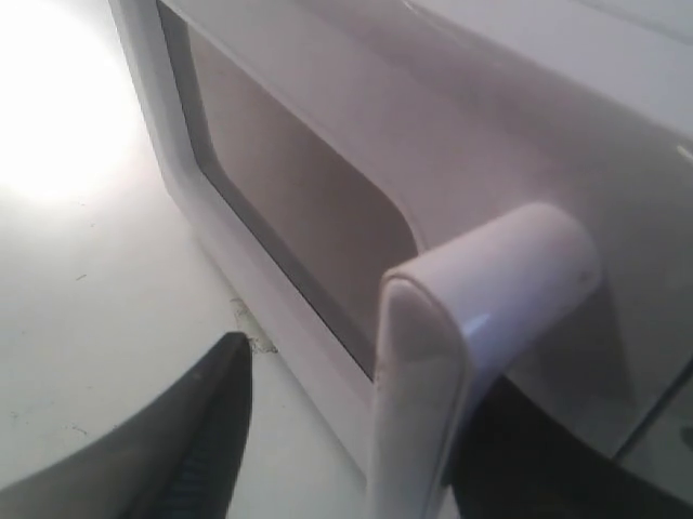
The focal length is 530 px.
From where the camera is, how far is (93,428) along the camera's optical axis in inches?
11.98

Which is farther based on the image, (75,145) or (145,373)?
(75,145)

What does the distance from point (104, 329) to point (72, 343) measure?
20 millimetres

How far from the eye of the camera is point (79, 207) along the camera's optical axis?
1.449ft

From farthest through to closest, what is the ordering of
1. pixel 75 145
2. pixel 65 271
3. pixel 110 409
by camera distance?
pixel 75 145
pixel 65 271
pixel 110 409

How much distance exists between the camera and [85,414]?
31.1 cm

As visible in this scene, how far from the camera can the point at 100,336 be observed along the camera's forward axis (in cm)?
34.9

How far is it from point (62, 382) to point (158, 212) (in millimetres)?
154

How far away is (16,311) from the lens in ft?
1.20

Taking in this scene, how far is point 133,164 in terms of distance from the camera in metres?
0.48

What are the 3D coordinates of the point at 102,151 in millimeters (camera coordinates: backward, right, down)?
(-495, -223, -78)

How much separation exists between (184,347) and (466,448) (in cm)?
27.7

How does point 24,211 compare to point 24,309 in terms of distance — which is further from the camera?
point 24,211

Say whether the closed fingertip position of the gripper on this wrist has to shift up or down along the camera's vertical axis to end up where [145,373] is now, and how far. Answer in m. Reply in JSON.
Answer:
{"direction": "down", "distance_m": 0.052}

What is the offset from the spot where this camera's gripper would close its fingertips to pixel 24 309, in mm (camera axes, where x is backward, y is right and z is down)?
(-246, -217, 18)

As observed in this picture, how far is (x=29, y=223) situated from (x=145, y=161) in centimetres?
10.7

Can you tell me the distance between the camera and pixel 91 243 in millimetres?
411

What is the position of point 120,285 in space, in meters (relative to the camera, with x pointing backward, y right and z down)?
(-0.380, -0.159, 0.035)

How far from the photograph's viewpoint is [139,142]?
0.51 meters

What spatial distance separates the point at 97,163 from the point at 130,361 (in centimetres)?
22.4

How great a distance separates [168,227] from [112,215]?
5.1cm

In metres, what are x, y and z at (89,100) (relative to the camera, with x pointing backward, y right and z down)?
(-0.558, -0.265, -0.142)

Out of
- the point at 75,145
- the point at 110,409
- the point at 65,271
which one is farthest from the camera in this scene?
the point at 75,145

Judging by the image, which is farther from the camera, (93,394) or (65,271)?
(65,271)

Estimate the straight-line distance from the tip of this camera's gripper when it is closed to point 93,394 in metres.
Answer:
0.26

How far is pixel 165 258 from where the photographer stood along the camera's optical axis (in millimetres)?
398
